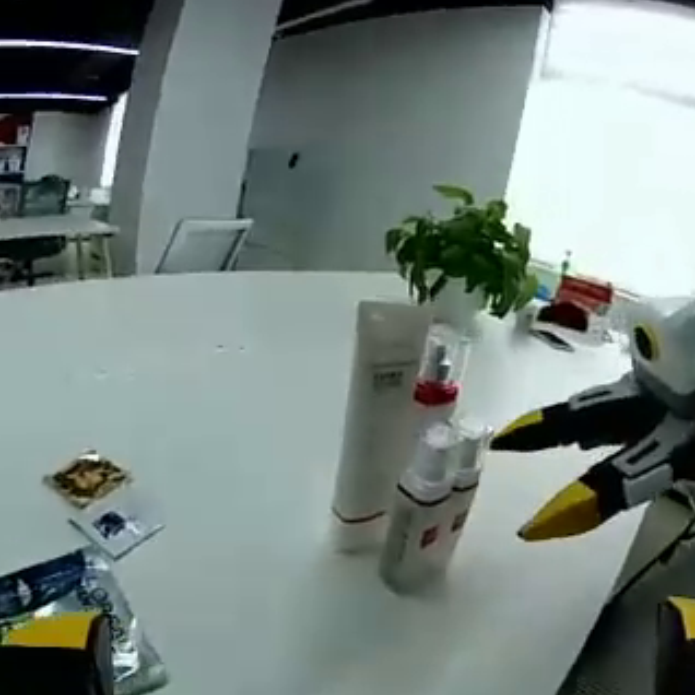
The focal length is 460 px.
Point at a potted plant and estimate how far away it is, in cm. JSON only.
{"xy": [460, 261], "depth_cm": 101.8}
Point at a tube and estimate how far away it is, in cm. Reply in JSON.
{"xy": [392, 331], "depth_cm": 28.5}
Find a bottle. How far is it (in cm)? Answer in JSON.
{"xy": [411, 560], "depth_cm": 30.3}
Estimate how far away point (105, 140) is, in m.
4.51
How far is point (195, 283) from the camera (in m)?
1.09
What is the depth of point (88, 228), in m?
2.06
